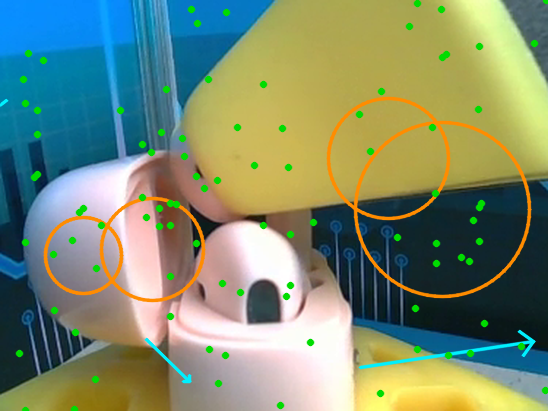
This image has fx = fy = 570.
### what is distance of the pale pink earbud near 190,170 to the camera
7.2cm

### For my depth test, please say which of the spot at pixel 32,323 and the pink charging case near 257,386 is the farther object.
the spot at pixel 32,323

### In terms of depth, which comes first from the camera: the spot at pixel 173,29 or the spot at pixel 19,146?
the spot at pixel 19,146

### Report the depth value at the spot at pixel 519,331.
74.1cm

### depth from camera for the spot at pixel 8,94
64.7cm

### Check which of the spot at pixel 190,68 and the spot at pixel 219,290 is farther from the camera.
the spot at pixel 190,68

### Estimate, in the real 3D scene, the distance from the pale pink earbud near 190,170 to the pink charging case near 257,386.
2.9cm

